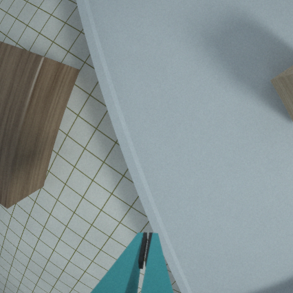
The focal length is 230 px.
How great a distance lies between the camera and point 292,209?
135 millimetres

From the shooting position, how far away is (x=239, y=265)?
14.7 cm

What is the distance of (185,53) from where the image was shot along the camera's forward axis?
5.06 inches

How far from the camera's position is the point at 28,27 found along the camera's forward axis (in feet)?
0.47

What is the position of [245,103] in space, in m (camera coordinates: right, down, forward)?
(0.061, -0.027, 0.128)

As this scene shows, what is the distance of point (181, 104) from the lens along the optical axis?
13.4 cm

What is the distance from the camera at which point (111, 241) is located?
0.16 meters

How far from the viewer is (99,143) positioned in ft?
0.49

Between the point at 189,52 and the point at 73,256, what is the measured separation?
6.99 inches

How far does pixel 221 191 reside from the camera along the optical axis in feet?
0.46

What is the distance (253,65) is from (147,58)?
6.7cm

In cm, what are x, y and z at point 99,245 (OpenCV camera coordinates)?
(-3.7, 7.6, 16.2)

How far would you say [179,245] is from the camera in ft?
0.49

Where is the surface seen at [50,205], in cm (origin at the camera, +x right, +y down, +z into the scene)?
(-7.5, 4.6, 16.3)
